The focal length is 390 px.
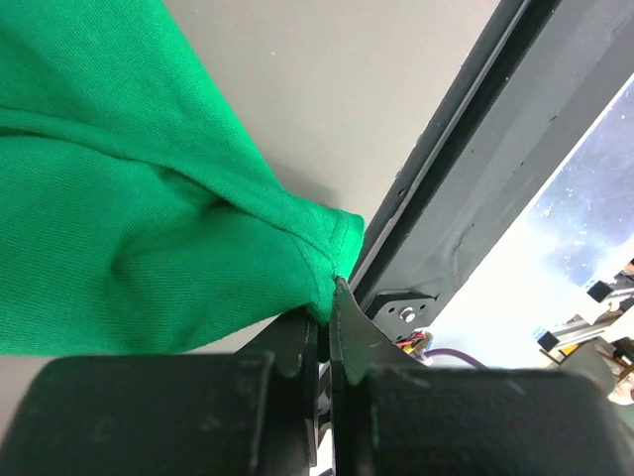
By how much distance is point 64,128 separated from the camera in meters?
0.12

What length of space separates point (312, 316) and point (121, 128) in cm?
9.2

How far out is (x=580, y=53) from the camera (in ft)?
0.76

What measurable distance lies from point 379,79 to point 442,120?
0.06m

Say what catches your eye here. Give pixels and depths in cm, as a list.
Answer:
- green t-shirt (149, 198): 13.8 cm

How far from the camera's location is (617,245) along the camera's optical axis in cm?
52.8

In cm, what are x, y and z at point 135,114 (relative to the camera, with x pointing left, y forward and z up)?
(6.3, 12.9, 4.2)

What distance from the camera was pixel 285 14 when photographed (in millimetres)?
141

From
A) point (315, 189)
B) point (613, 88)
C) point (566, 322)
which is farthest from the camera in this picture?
point (566, 322)

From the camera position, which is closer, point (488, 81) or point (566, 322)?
point (488, 81)

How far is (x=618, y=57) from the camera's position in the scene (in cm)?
25.1

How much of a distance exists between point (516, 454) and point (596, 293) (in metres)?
0.71

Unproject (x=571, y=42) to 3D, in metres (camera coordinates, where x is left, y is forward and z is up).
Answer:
(-0.145, 0.222, 0.114)

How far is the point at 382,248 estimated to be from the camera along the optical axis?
28.2 centimetres

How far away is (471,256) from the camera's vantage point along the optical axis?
1.075 feet

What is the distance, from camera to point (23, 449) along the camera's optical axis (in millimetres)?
30

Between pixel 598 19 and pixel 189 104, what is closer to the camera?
pixel 189 104
